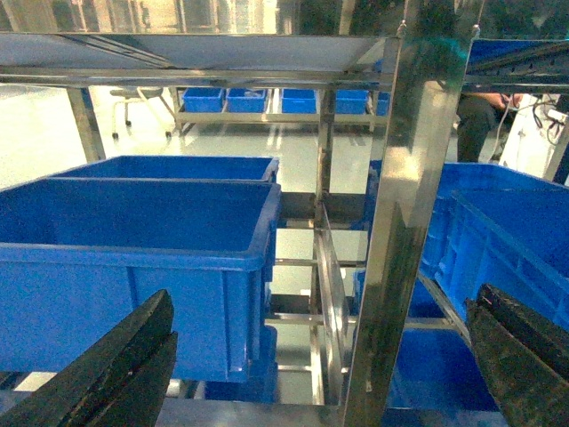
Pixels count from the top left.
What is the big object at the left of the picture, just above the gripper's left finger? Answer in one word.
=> Crate
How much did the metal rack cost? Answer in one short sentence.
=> The photo doesn't show what the rack cost.
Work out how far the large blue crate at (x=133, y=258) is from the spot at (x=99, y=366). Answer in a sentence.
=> The distance separating the large blue crate at (x=133, y=258) and the spot at (x=99, y=366) is roughly 30.4 centimeters.
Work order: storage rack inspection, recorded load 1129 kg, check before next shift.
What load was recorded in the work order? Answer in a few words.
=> 1129 kg
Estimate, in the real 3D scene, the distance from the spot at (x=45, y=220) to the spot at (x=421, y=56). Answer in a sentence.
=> Going straight from the spot at (x=45, y=220) to the spot at (x=421, y=56) covers 74.5 centimeters.
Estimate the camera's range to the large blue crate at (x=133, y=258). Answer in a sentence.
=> The camera is separated from the large blue crate at (x=133, y=258) by 35.0 centimeters.
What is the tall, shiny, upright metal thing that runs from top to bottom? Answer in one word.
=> Post
